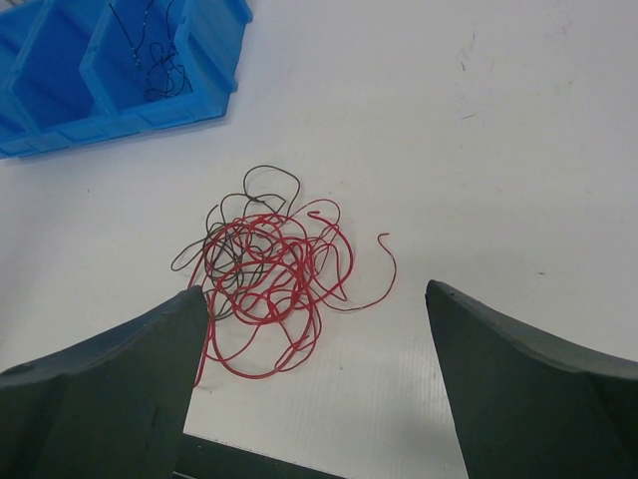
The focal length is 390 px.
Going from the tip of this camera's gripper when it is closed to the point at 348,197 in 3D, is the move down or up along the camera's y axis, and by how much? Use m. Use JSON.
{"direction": "up", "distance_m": 0.067}

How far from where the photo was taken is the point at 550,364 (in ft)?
0.235

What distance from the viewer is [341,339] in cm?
35.1

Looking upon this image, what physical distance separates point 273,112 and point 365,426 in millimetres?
376

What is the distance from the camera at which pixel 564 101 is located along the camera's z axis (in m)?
0.363

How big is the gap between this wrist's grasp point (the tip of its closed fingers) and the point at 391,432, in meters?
0.215

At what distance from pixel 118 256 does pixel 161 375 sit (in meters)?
0.443

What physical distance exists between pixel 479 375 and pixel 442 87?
0.388 meters

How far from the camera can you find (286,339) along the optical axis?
0.370m

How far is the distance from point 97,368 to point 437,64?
457mm

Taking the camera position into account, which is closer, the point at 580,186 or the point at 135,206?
the point at 580,186

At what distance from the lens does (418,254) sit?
357 mm

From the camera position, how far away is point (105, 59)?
499mm

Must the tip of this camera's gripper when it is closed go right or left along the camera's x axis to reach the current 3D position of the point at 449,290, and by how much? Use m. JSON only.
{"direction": "right", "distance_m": 0.045}

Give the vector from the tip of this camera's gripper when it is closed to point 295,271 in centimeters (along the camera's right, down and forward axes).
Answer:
(-2.3, 0.9, 24.0)

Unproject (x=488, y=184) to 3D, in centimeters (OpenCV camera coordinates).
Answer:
(15.6, -5.6, 35.8)

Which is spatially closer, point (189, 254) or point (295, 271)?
point (295, 271)

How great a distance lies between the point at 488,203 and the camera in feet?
1.155

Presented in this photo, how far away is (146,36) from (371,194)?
1.427 feet

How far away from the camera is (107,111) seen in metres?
0.513

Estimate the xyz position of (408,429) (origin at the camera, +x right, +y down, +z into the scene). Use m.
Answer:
(0.070, 0.146, 0.306)

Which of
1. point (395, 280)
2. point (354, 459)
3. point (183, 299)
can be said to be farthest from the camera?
point (395, 280)

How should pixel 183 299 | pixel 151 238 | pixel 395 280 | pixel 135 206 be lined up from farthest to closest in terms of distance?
pixel 135 206, pixel 151 238, pixel 395 280, pixel 183 299

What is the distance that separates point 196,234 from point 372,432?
29.0cm

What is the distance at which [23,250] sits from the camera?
57.0cm

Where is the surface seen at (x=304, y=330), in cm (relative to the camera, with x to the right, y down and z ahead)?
(-1.5, 8.0, 36.2)

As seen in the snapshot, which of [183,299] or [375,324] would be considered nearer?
[183,299]
